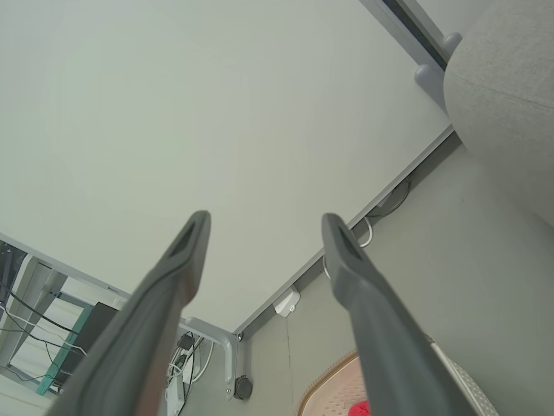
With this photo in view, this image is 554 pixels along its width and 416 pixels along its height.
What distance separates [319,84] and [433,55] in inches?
10.02

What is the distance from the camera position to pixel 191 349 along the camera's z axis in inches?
53.62

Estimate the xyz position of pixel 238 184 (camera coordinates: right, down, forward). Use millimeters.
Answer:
(-98, -59, 703)

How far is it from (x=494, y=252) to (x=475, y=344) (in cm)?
17.1

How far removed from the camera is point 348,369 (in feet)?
1.57

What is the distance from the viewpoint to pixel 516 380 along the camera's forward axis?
1.321ft

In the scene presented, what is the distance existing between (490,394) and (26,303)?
1380mm

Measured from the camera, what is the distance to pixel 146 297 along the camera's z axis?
6.8 centimetres

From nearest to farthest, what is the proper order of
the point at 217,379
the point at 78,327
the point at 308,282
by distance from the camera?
the point at 308,282 < the point at 217,379 < the point at 78,327

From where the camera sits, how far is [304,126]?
0.64m

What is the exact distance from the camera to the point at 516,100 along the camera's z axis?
0.26 m

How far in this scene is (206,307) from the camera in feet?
2.99

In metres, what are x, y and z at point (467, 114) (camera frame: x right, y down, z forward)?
(0.230, -0.113, 0.340)

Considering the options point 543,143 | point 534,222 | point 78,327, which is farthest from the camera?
point 78,327

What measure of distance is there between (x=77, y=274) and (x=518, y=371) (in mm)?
1020

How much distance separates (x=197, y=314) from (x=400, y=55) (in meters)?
0.92

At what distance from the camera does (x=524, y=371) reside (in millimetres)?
401

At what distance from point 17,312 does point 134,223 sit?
0.79m

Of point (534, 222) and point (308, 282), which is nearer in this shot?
point (534, 222)

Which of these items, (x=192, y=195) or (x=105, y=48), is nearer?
(x=105, y=48)

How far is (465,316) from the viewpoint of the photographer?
0.51 metres

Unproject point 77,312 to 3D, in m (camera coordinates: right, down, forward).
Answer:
(-1.293, 0.674, 1.760)

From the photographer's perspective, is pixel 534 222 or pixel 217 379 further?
pixel 217 379
